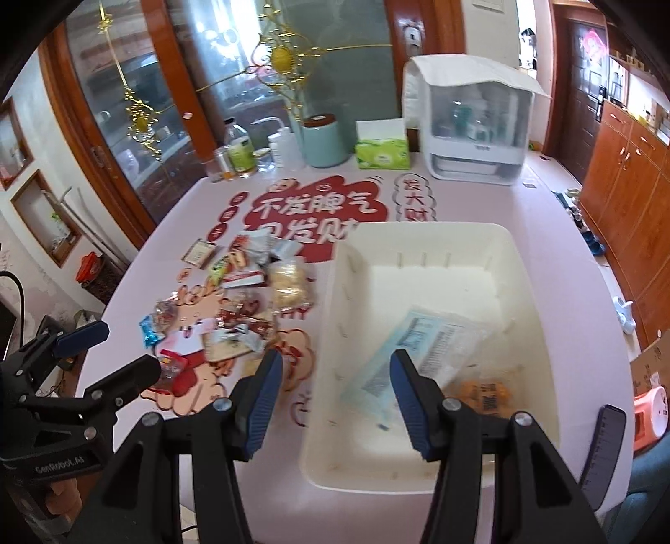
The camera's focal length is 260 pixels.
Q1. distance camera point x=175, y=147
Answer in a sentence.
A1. In camera coordinates, point x=175, y=147 has a depth of 1376 millimetres.

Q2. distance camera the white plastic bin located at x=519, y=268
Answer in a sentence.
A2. In camera coordinates, the white plastic bin located at x=519, y=268 has a depth of 260 millimetres.

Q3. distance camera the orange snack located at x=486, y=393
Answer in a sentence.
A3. In camera coordinates, the orange snack located at x=486, y=393 has a depth of 220 millimetres.

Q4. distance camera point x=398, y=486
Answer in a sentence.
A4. In camera coordinates, point x=398, y=486 has a depth of 176 millimetres.

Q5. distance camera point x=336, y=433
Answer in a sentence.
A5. In camera coordinates, point x=336, y=433 has a depth of 264 millimetres.

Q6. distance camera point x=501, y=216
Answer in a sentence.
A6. In camera coordinates, point x=501, y=216 has a depth of 429 millimetres.

